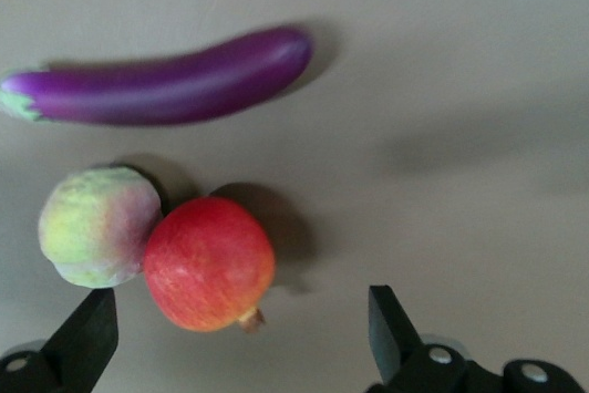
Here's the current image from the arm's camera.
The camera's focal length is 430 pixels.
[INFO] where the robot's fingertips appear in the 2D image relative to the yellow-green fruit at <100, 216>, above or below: below
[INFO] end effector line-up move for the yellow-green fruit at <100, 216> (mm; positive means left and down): (87, -6)
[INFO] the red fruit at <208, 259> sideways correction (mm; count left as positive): 22
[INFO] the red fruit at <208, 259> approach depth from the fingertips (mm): 65
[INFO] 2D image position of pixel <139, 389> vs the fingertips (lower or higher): lower
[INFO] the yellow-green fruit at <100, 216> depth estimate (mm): 245
